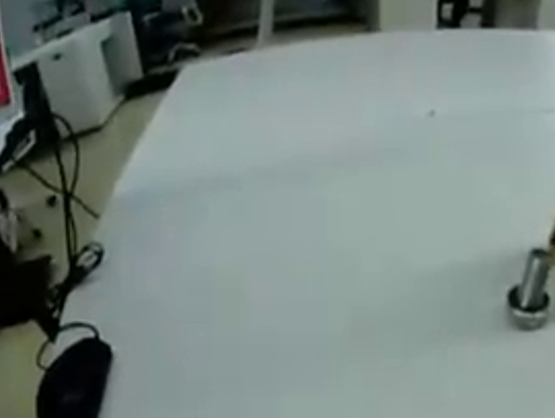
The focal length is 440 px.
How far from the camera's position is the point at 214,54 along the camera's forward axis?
4.279 m

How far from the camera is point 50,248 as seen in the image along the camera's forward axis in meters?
2.095

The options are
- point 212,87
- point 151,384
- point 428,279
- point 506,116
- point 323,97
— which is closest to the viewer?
point 151,384

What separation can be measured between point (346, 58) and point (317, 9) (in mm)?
4416

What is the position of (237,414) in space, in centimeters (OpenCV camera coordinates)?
(-3.6, 14.5, 29.3)

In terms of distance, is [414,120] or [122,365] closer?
[122,365]

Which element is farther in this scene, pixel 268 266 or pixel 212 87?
pixel 212 87

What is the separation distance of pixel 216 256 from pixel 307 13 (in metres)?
5.059

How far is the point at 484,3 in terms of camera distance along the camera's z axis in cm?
338.5

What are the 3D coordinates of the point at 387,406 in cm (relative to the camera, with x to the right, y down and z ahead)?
(7.1, 13.5, 27.1)

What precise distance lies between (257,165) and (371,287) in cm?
27.3

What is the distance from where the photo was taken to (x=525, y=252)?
0.359 m

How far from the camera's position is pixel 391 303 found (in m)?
0.346

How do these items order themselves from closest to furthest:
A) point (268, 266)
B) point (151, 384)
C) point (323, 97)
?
point (151, 384) < point (268, 266) < point (323, 97)

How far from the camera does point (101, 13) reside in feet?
13.144

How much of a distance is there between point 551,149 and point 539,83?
29.8cm

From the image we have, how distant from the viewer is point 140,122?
330.3 cm

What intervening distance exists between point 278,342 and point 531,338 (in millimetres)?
202

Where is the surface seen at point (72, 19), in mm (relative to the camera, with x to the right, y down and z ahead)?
(-2371, -2065, 4101)

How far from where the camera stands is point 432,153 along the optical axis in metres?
0.534

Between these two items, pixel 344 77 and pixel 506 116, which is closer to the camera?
pixel 506 116

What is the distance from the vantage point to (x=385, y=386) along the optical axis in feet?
0.933

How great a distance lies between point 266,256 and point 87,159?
9.643 ft
